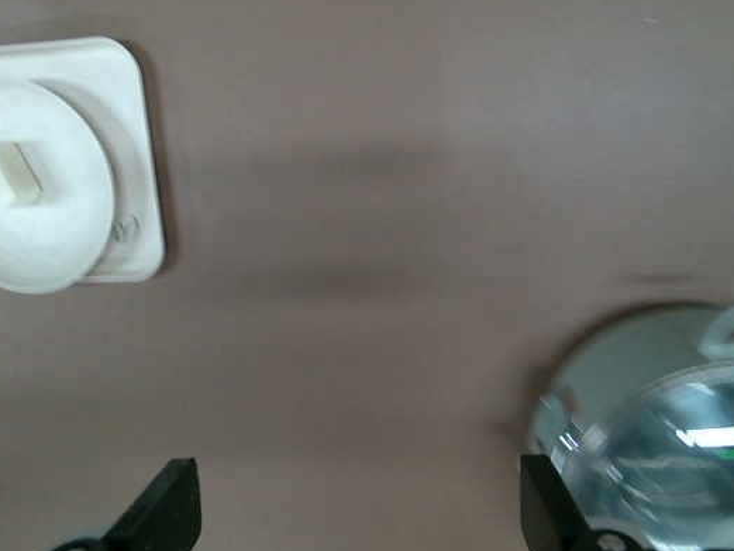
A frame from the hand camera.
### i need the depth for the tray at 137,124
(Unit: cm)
51.3 cm

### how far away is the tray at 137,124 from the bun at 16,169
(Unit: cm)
14.0 cm

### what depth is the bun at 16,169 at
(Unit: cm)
54.8 cm

